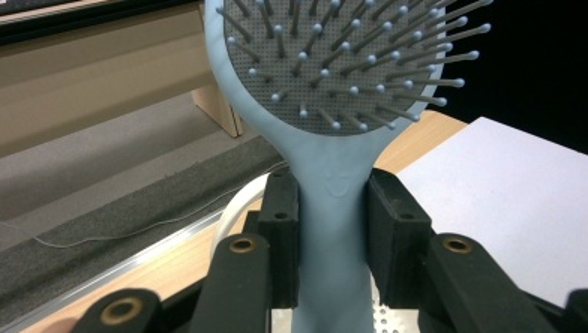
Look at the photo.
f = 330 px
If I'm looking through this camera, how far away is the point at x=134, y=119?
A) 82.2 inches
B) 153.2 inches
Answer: A
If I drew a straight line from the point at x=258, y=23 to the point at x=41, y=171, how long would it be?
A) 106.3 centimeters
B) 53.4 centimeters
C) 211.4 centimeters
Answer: C
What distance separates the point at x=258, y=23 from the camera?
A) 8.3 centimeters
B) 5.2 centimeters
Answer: A
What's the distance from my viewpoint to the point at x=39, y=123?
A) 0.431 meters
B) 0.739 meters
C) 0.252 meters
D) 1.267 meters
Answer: D
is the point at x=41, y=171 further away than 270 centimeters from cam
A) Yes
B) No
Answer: B
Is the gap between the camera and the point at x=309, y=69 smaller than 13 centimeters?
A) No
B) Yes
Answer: B
